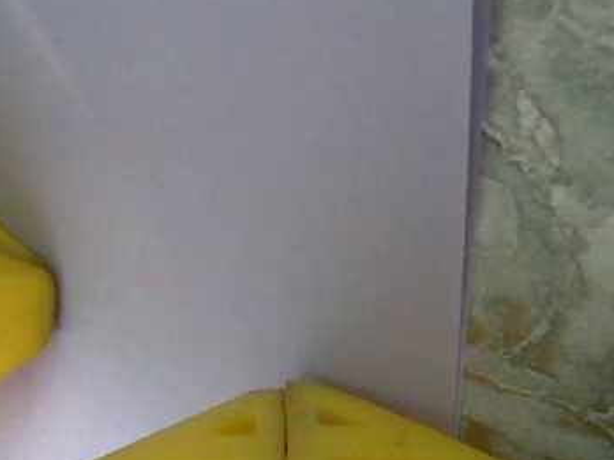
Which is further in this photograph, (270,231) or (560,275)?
(270,231)

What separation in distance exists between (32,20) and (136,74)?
1.16 inches

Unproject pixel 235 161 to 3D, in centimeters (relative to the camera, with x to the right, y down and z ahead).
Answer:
(-1.0, -1.0, 9.6)

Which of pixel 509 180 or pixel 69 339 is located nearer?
pixel 509 180

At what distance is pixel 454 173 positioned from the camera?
0.077 m

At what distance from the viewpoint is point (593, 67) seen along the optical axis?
0.065 meters

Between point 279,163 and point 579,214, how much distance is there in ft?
0.125

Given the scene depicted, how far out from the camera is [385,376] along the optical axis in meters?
0.088

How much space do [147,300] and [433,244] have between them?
54mm

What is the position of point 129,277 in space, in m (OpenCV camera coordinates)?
(-0.030, 0.008, 0.116)

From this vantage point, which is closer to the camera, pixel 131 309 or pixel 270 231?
pixel 270 231

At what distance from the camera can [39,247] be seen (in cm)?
13.1

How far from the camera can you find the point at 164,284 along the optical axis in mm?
110

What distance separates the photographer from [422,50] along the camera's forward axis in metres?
0.075

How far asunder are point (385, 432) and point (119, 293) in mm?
58

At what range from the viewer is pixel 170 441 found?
7.8 cm

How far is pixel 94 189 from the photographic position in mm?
116

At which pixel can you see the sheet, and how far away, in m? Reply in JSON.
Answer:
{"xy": [226, 37], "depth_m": 0.092}
